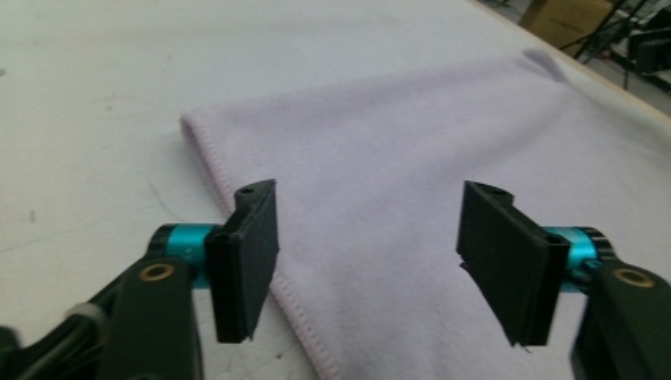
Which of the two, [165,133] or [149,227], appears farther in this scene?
[165,133]

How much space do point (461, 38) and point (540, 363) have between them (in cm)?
35.1

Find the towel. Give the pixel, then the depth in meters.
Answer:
(412, 159), 0.211 meters

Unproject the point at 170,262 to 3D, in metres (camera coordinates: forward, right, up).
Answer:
(0.071, -0.034, -0.015)

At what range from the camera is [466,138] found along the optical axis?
0.241m

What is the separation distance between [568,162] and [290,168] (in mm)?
217

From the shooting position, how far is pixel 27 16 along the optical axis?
0.693 ft

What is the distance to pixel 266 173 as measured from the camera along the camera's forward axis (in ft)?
0.566

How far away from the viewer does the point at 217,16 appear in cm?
27.4

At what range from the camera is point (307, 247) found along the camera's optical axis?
151mm

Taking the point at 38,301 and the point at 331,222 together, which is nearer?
the point at 38,301

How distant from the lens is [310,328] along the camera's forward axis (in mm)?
126

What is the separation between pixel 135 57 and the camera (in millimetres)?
212

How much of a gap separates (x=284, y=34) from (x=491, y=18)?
356mm

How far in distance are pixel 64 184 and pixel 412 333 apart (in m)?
0.156

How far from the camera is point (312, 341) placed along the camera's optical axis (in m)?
0.123

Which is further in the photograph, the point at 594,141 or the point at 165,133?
the point at 594,141

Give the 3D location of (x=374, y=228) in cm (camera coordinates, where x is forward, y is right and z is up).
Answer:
(16.7, 1.9, -1.9)
